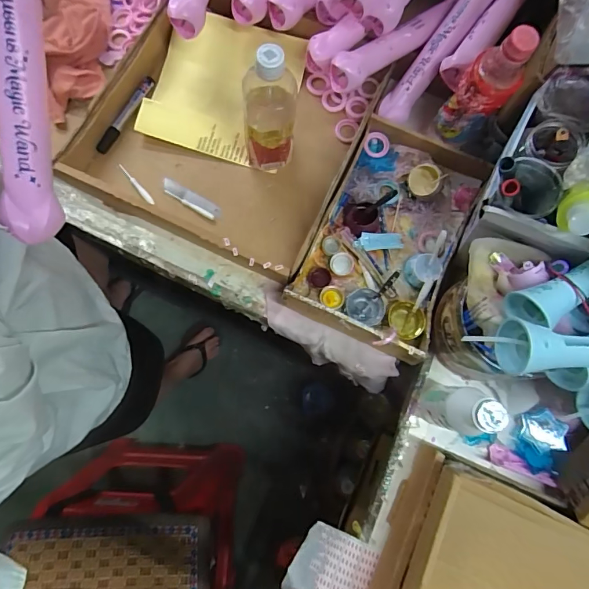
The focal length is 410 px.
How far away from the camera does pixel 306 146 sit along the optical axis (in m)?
0.632

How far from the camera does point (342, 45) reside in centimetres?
56.9

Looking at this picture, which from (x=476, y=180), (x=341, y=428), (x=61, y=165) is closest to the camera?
(x=61, y=165)

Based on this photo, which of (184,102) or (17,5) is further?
(184,102)

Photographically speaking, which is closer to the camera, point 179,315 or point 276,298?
point 276,298

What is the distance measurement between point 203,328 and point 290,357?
265mm

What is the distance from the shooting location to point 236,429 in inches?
47.24

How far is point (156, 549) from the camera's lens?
69.0cm

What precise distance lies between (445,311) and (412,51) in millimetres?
373

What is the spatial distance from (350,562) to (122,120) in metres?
0.664

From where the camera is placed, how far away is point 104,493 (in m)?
0.781

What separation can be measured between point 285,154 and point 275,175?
0.050 m

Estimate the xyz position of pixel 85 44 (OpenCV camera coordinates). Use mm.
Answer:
(-299, -357, 591)

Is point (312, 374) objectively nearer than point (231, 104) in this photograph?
No

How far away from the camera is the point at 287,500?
1097 mm

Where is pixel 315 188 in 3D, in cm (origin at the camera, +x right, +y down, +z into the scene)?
(3.1, -15.3, 59.7)

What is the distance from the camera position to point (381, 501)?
1.687ft

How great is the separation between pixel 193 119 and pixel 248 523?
994 mm

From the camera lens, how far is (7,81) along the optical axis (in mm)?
320

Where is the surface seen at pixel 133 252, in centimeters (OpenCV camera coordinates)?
(-22.3, -5.8, 57.3)

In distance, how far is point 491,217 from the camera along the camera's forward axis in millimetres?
432

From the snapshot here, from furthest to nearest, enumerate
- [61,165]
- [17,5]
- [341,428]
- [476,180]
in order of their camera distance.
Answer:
[341,428], [476,180], [61,165], [17,5]

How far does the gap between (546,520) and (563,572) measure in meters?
0.052
